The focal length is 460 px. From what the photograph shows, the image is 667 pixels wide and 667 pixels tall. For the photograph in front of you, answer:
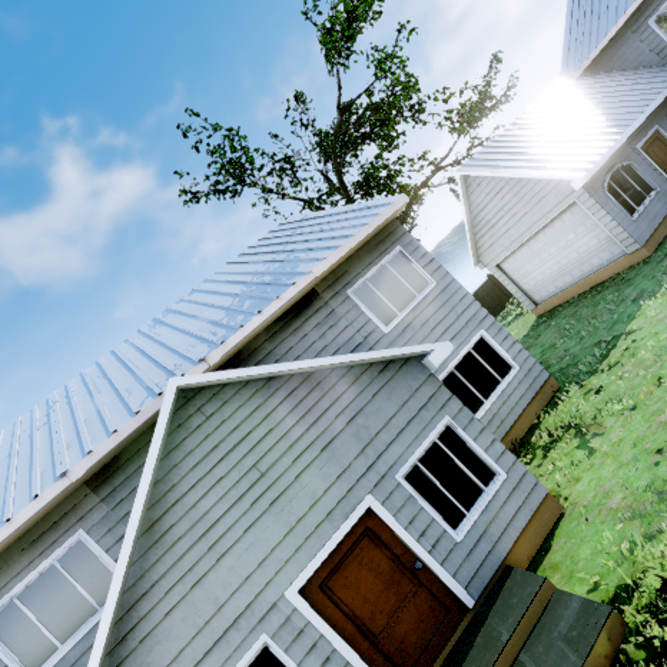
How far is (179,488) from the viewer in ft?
20.9

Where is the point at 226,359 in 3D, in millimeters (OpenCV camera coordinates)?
(-2221, 564, 9910)

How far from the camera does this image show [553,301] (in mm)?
18022

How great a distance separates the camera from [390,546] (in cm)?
666

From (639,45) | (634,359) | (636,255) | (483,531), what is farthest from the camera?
(639,45)

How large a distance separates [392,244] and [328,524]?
24.0ft

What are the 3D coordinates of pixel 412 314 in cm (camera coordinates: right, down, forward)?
(199, -47, 1116)

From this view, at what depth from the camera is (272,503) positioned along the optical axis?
6.52 metres

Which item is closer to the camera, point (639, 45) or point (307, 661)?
point (307, 661)

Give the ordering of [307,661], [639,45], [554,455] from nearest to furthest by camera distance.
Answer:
[307,661] → [554,455] → [639,45]

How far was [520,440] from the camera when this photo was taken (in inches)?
413

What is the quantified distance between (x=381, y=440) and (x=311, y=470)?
1165mm

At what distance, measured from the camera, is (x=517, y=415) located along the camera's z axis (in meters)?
10.9

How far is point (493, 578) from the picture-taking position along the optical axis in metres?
6.77

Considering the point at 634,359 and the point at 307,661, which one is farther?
the point at 634,359

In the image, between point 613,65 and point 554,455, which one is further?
point 613,65

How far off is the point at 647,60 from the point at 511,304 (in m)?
13.3

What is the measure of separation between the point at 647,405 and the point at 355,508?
5.54 metres

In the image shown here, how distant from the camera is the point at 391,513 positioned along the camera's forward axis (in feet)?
22.1

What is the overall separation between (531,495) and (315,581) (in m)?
3.69

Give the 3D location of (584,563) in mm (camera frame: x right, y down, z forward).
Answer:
(3506, 3197, 6089)

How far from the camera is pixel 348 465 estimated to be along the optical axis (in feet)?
22.5

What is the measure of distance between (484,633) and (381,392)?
3.61 metres
